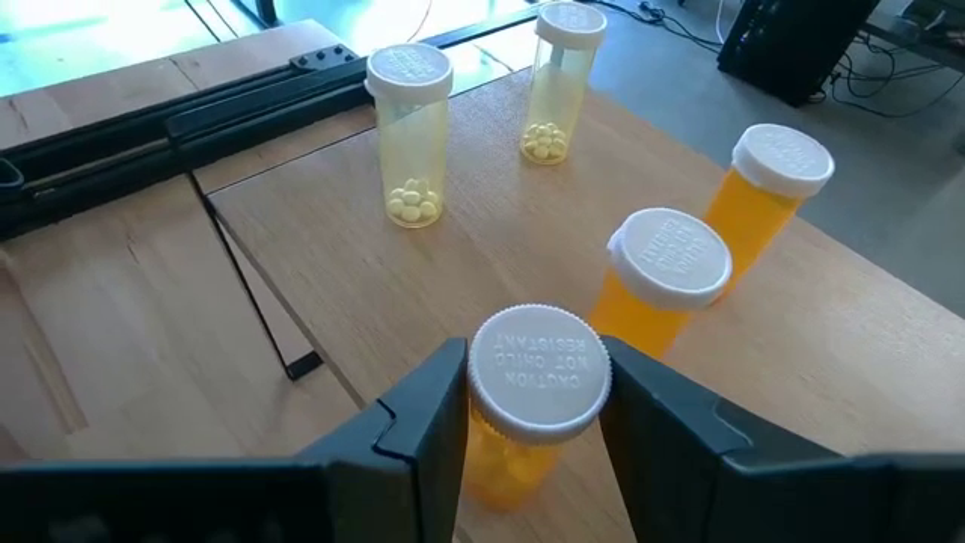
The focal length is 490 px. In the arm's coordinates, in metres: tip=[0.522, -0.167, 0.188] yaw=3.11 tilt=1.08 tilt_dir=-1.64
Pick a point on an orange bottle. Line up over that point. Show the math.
Orange bottle: pixel (526, 400)
Where the gripper would land: (538, 354)
Gap right in the picture ≈ -0.005 m
Gap up in the picture ≈ -0.018 m
Picture right, in the arm's axes = (cos(yaw), sin(yaw)) = (cos(3.11), sin(3.11)) = (-1.000, 0.032)
Picture up, in the arm's axes = (-sin(yaw), cos(yaw)) = (-0.032, -1.000)
Move = gap right × picture right + gap up × picture up = -0.005 × (-1.000, 0.032) + (-0.018) × (-0.032, -1.000) = (0.006, 0.018) m
New position = tip + move = (0.522, -0.167) + (0.006, 0.018) = (0.528, -0.149) m
Length of the move = √(0.006² + 0.018²) = 0.019 m
Lined up already (within 0.02 m)? 0.019 < 0.02, so yes
